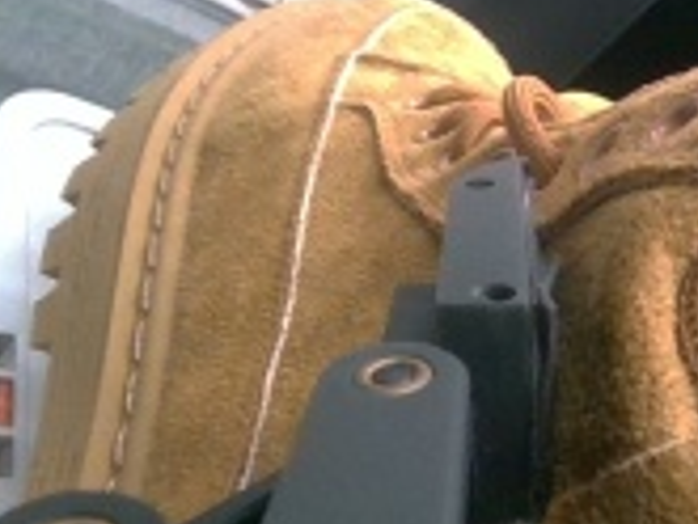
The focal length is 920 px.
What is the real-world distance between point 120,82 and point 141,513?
1548 millimetres

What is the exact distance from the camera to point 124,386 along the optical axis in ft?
0.555

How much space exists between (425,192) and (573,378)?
6.5cm

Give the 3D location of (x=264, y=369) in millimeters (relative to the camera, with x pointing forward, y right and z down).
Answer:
(149, -12, 17)

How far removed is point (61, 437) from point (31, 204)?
0.304ft

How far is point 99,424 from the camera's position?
168 mm

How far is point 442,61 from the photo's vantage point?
0.175m

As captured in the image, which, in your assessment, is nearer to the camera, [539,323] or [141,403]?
[539,323]

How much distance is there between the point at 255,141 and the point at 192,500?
0.067 m

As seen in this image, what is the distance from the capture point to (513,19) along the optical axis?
1.734 metres

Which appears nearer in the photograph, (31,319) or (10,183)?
(31,319)

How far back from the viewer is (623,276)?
0.090 meters

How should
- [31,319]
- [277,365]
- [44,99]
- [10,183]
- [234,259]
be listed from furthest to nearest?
[44,99] > [10,183] > [31,319] > [234,259] > [277,365]

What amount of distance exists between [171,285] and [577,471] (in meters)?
0.104

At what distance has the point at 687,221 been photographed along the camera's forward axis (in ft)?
0.294

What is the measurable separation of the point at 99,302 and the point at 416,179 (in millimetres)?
67

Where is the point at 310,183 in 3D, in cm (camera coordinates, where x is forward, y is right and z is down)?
(16.7, -0.6, -1.4)

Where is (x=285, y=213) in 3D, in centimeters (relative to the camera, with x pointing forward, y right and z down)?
(16.7, -1.0, -0.9)

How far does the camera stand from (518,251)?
0.302 ft

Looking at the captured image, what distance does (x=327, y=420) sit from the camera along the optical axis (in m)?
0.075

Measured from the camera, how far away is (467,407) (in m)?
0.075

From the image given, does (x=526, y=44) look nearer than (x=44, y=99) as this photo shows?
No

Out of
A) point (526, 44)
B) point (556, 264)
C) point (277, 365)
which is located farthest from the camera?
point (526, 44)
